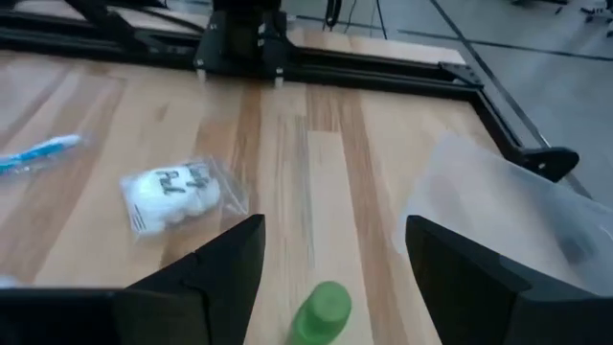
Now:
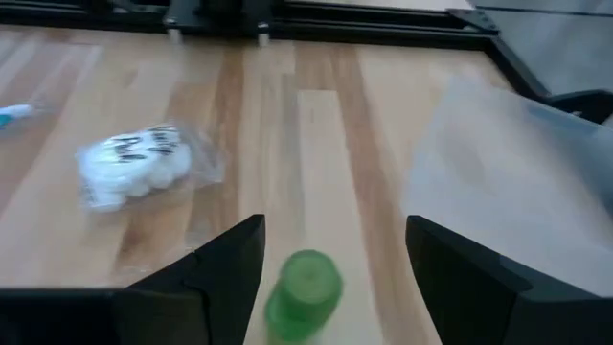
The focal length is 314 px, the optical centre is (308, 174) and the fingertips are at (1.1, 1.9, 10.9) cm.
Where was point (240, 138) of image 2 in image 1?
[259, 174]
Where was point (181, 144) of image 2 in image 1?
[211, 179]
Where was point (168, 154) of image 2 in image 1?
[201, 188]
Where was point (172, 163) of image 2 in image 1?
[205, 195]
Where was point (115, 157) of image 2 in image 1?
[159, 189]
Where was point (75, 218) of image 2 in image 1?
[122, 241]
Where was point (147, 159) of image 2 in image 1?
[185, 192]
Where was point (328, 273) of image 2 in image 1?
[343, 302]
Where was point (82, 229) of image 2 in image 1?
[129, 250]
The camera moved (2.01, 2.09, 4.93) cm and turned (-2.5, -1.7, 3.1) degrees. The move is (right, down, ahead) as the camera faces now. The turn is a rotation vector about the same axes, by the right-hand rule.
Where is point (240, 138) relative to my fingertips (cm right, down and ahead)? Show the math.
In image 1: (259, 174)
Lens distortion: small
Corrected for the turn = (259, 174) rotated by (2.5, 1.7, -3.1) degrees = (268, 163)
Shift in x = 268 - 240 = 28 px
Pixels from centre = 268 - 308 = -40 px
Depth = (focal length * move right - pixels from centre * move ahead) / shift = (314 * 2.01 - (-40) * 4.93) / 28 = (631.14 - (-197.2)) / 28 = 828.34 / 28 = 29.6 cm
Right of the camera = (x - centre x) * depth / focal length = (240 - 308) * 29.6 / 314 = -6.4 cm
Down from the camera = (y - centre y) * depth / focal length = (138 - 174) * 29.6 / 314 = -3.4 cm
From the fingertips = (right, down, depth) - fingertips = (-6.4, -3.4, 29.6) - (1.1, 1.9, 10.9) = (-7.5, -5.3, 18.7) cm
Would the fingertips close on that exact spot? no
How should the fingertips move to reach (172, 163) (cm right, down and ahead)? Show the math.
In image 1: (205, 195)
Lens distortion: small
Corrected for the turn = (205, 195) rotated by (2.5, 1.7, -3.1) degrees = (216, 186)
Shift in x = 216 - 172 = 44 px
Pixels from centre = 216 - 308 = -92 px
Depth = (focal length * move right - pixels from centre * move ahead) / shift = (314 * 2.01 - (-92) * 4.93) / 44 = (631.14 - (-453.56)) / 44 = 1084.7 / 44 = 24.7 cm
Right of the camera = (x - centre x) * depth / focal length = (172 - 308) * 24.7 / 314 = -10.7 cm
Down from the camera = (y - centre y) * depth / focal length = (163 - 174) * 24.7 / 314 = -0.9 cm
From the fingertips = (right, down, depth) - fingertips = (-10.7, -0.9, 24.7) - (1.1, 1.9, 10.9) = (-11.8, -2.8, 13.8) cm
Would the fingertips close on that exact spot? no
